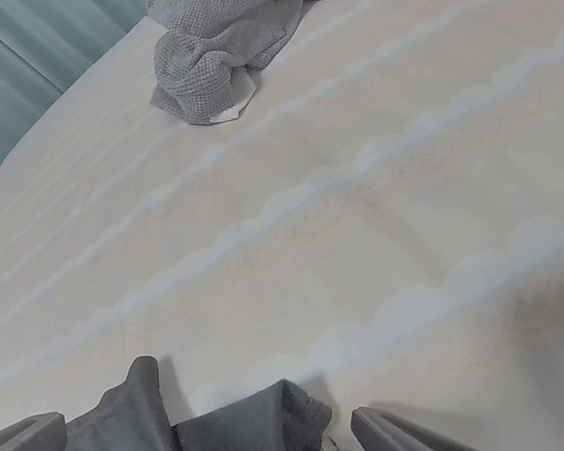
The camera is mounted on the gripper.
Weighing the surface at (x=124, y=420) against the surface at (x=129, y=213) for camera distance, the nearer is the surface at (x=124, y=420).
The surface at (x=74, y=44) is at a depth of 1.095 m.
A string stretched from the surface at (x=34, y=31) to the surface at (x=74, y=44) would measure 0.195 m.
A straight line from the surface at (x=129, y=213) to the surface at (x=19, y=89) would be 1.575 m long.
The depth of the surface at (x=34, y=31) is 0.984 m.
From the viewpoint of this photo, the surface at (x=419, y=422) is 0.090 m away.
